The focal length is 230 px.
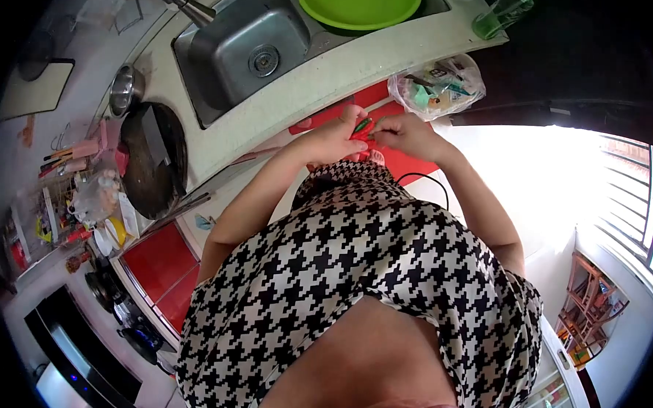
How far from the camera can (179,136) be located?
486mm

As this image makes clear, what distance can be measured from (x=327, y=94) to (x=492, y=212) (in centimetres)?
38.9

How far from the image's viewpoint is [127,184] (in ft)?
1.795

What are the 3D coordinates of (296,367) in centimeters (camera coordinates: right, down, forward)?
(-2.3, 12.3, 13.5)

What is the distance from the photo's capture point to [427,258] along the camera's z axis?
180 mm

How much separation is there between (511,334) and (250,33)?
0.916m

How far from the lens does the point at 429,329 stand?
0.461 feet

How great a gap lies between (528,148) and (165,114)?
7.642ft

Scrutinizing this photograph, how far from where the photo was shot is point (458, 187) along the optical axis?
28.6 cm

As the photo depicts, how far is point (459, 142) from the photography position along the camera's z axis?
5.053 ft

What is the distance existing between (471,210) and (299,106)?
0.396m

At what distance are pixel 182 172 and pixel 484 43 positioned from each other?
849 mm

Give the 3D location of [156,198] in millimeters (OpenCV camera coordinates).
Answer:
(-502, -17, 527)

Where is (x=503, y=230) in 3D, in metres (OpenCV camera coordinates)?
(0.266, 0.039, 0.260)

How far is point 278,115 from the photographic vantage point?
47.1cm

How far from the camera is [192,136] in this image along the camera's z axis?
1.674 ft

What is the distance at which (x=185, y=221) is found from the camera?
141.8 centimetres
